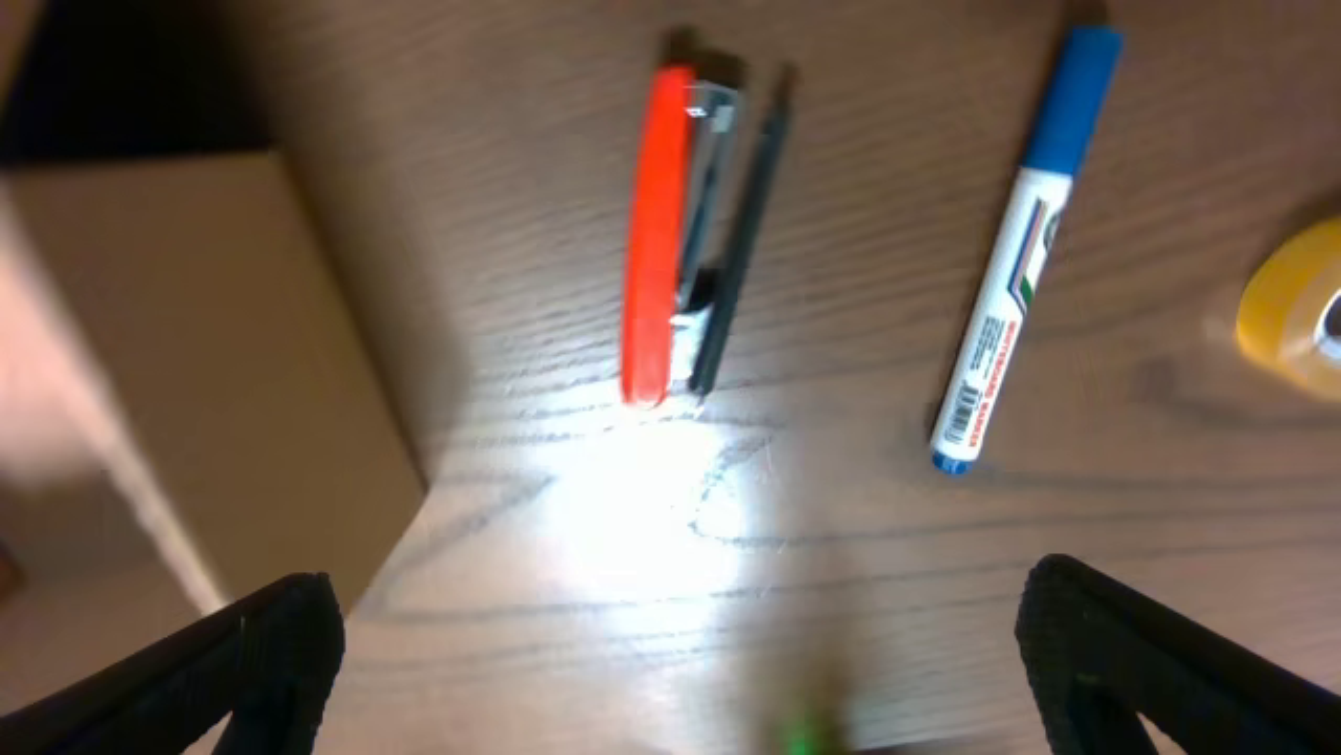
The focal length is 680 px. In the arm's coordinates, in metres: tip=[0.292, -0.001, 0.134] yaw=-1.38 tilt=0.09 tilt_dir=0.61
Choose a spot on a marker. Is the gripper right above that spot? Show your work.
Marker: pixel (1063, 126)
Spot straight below the gripper: (683, 332)
Error right in the image ≈ 0.106 m
Error up in the image ≈ 0.067 m
Image right, in the arm's axes = (cos(yaw), sin(yaw)) = (cos(-1.38), sin(-1.38)) = (0.190, -0.982)
Image up, in the arm's axes = (-sin(yaw), cos(yaw)) = (0.982, 0.190)
Move = error right * image right + error up * image up = 0.106 * (0.190, -0.982) + 0.067 * (0.982, 0.190) = (0.086, -0.091) m
New position = tip + move = (0.292, -0.001) + (0.086, -0.091) = (0.378, -0.092) m
Distance to move = sqrt(0.086^2 + (-0.091)^2) = 0.125 m
Lined up (within 0.02 m)? 0.125 >= 0.02, so no
